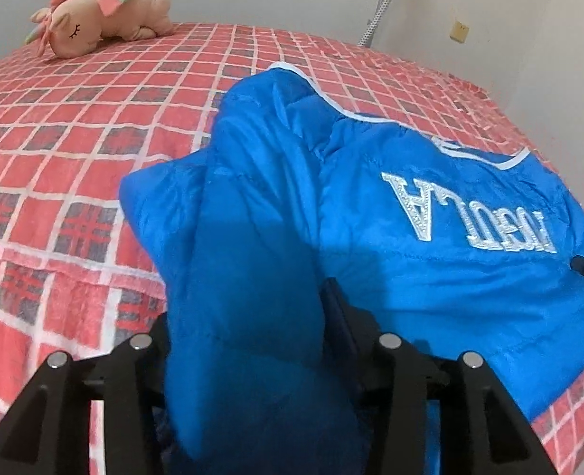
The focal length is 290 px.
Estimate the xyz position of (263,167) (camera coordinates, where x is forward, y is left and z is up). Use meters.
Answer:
(0.142, 0.014, 0.035)

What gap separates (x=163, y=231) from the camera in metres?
0.13

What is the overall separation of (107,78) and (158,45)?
16.2cm

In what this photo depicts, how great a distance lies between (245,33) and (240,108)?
1.740 feet

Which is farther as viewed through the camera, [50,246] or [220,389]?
[50,246]

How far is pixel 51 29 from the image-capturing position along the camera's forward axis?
25.5 cm

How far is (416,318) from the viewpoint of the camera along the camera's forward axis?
0.417ft

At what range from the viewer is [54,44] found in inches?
11.37

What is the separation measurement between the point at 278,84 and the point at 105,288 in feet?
0.56

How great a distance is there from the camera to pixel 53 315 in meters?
0.12

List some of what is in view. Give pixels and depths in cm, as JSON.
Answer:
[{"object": "pink plush unicorn", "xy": [106, 14], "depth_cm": 30.6}, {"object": "blue padded jacket", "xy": [429, 227], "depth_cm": 15.3}, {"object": "red checked cover", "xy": [25, 189], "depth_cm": 15.6}]

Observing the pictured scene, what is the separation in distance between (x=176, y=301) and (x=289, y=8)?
1.14m

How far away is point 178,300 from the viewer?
92 millimetres

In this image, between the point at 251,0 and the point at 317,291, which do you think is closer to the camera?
the point at 317,291

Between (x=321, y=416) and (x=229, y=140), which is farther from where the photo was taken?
(x=229, y=140)

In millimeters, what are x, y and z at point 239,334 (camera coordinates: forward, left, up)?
(86, 16, -30)

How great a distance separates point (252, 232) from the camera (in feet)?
0.38

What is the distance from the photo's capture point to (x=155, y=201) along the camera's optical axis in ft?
0.44
